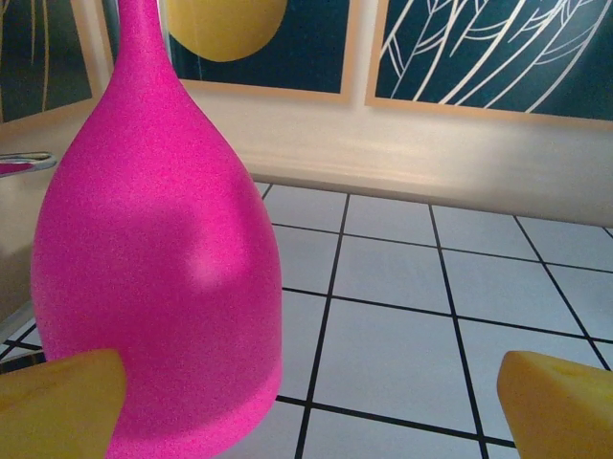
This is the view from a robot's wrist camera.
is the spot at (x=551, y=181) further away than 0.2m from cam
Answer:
Yes.
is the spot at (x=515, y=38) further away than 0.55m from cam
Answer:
No.
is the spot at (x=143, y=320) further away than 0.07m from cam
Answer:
Yes.
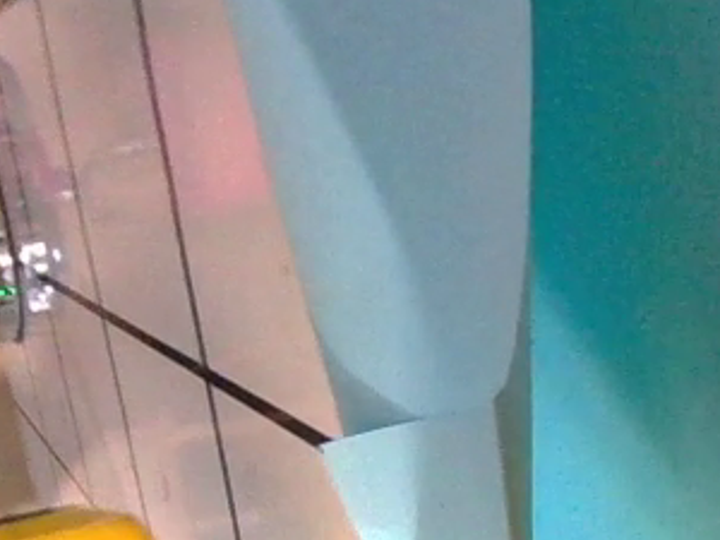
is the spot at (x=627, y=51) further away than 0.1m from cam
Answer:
No.
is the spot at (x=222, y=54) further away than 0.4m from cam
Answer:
No.
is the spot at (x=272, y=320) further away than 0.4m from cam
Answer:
No.
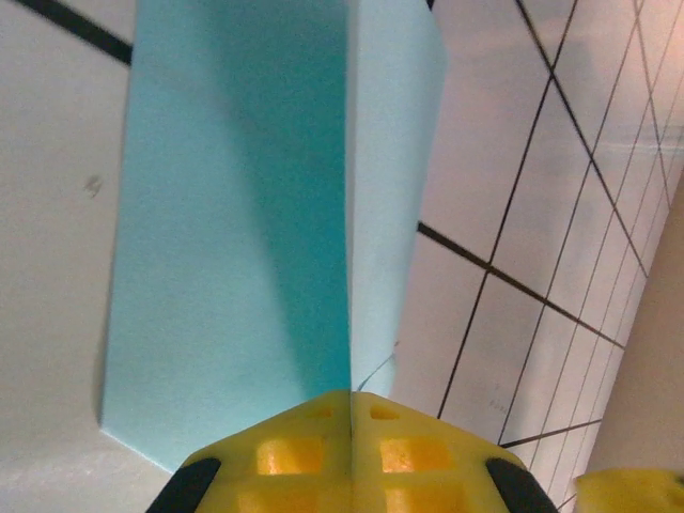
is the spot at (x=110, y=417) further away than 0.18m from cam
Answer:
No.
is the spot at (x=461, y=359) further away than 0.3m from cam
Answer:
No.
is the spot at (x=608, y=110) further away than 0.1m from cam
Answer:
Yes.
